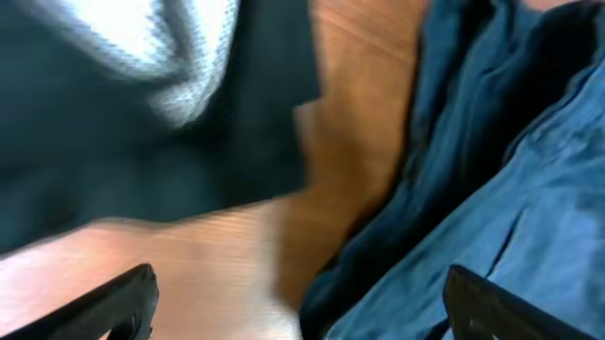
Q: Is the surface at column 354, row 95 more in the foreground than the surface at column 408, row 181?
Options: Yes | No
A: Yes
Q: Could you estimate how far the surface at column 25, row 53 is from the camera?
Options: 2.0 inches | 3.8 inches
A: 3.8 inches
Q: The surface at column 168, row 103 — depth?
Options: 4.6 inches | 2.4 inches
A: 4.6 inches
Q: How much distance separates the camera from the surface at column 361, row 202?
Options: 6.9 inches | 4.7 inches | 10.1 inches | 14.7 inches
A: 6.9 inches
